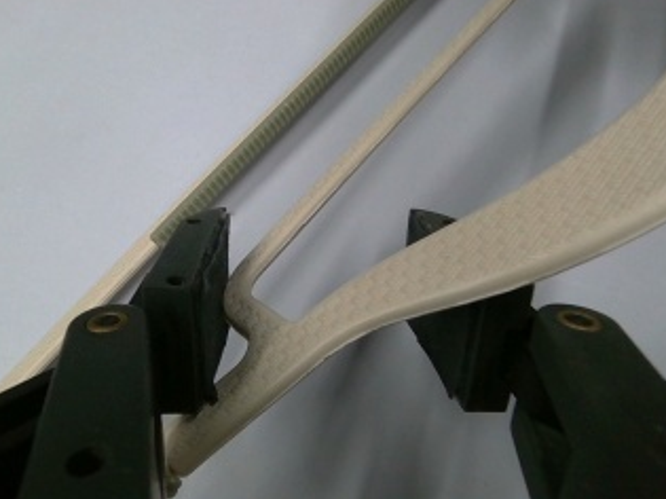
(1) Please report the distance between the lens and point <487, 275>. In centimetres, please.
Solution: Close to 6.4 centimetres.
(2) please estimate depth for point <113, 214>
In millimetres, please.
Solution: 152 millimetres, roughly.
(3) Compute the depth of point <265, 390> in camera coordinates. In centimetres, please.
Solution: Approximately 7.6 centimetres.
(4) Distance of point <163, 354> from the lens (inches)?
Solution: It's about 2.9 inches away.
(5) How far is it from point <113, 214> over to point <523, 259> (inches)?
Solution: I get 5.3 inches.
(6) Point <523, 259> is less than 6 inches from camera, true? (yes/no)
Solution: Yes
